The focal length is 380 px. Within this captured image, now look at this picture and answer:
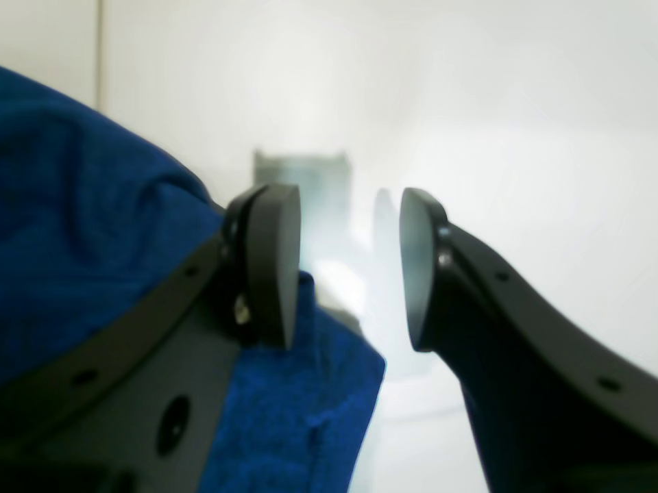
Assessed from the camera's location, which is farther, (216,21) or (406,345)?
(406,345)

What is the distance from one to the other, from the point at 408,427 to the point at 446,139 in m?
0.143

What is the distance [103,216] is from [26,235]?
0.030m

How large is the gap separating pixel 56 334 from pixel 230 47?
0.385ft

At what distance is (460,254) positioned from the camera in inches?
3.28

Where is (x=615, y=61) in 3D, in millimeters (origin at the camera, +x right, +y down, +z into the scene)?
(112, -73, 142)

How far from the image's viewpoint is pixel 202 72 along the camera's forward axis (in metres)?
0.132

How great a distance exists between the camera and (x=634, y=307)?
18.1 centimetres

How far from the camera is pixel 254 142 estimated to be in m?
0.141

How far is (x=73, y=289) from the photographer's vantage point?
5.30 inches

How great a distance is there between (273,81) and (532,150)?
0.106m

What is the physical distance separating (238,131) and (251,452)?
0.495ft

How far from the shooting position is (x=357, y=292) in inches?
6.45

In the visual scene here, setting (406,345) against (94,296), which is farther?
(406,345)

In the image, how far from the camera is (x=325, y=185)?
0.148 m

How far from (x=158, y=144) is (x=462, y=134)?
11.5cm

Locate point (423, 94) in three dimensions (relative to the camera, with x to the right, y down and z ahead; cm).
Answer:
(3.6, -5.7, 14.0)

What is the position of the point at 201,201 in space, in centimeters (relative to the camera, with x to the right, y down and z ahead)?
(-4.7, -1.7, 14.1)

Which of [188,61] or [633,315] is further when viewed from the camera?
[633,315]

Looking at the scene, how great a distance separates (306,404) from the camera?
0.171 meters

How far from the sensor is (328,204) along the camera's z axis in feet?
0.494
